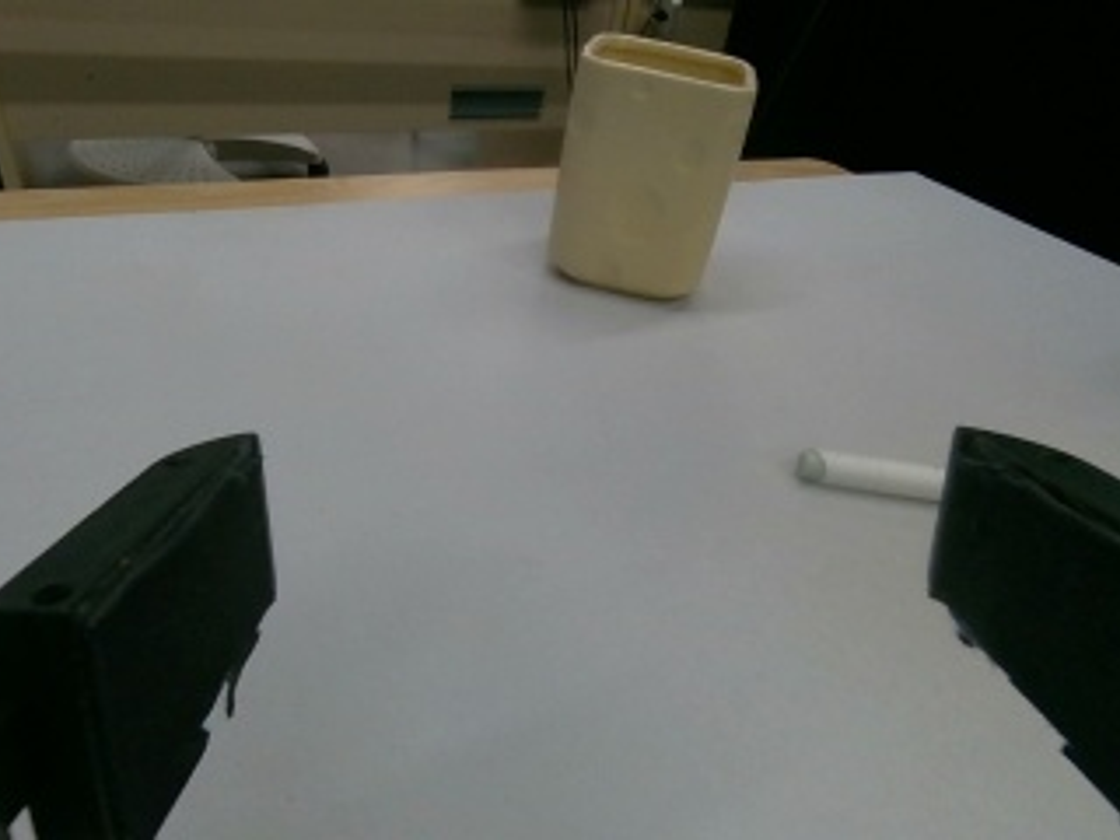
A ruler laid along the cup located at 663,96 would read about 0.130 m.
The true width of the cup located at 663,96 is 0.079 m.
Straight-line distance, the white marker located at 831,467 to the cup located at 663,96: 0.175 m.
